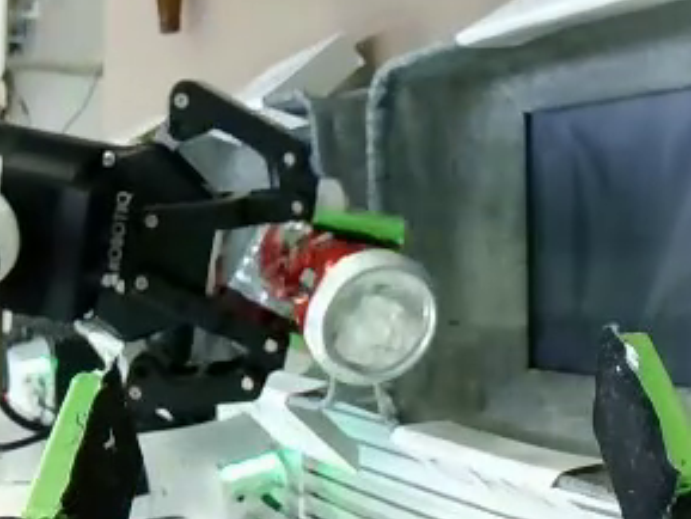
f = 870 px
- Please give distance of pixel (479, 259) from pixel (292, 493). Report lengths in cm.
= 62.0
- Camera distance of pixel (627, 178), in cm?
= 47.3
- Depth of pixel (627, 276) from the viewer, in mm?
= 477
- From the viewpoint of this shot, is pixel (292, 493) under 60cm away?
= No.
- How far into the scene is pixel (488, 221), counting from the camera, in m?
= 0.541
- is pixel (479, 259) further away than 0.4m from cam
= Yes.
